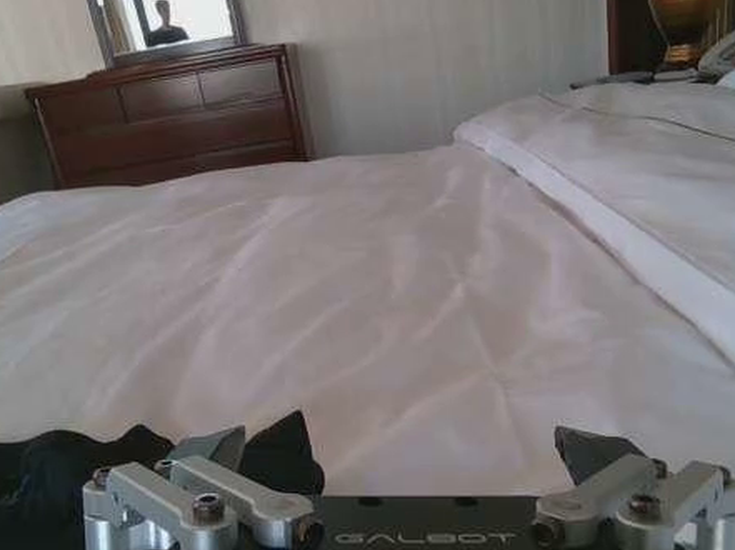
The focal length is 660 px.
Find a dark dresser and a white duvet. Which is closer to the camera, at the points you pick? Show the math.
Dark dresser: at (150, 122), depth ≈ 285.2 cm
White duvet: at (409, 300), depth ≈ 60.4 cm
Compare the depths: 60.4 < 285.2
Closer: white duvet
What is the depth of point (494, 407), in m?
0.43
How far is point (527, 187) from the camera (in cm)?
89.3
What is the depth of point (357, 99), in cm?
328.9
